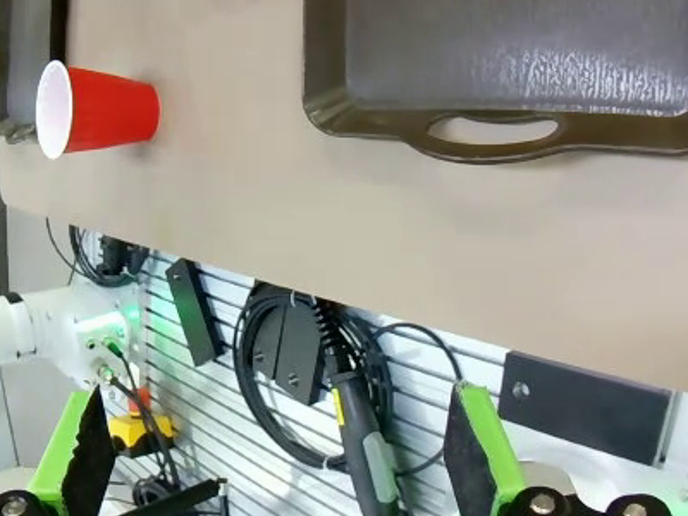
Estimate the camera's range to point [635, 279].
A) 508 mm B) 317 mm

B) 317 mm

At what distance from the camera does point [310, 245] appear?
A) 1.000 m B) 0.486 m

B) 0.486 m

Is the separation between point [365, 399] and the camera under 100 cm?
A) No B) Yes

B) Yes

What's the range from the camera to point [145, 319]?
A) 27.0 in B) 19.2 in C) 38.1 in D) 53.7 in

C) 38.1 in

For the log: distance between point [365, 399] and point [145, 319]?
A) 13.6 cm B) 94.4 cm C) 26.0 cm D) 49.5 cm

D) 49.5 cm

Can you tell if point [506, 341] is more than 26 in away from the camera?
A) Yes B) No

B) No

